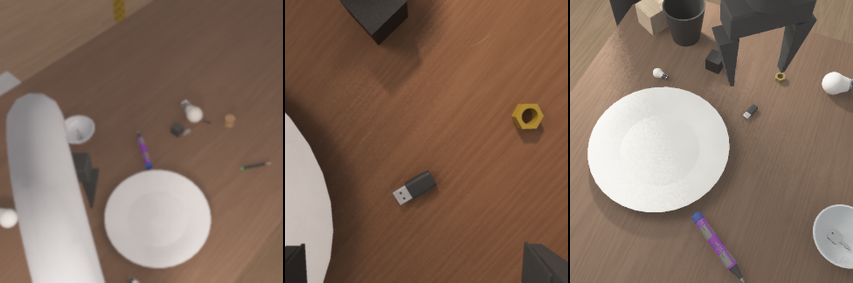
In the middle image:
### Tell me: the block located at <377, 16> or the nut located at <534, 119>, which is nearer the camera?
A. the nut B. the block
B.

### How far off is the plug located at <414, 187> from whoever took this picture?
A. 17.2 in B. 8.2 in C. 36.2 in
B.

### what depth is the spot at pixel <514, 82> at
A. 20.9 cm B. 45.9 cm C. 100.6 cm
A.

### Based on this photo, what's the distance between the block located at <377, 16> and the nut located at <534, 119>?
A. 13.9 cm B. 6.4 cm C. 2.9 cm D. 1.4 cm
A.

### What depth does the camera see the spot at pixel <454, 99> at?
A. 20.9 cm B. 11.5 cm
A.

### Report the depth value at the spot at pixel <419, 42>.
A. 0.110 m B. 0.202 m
B.

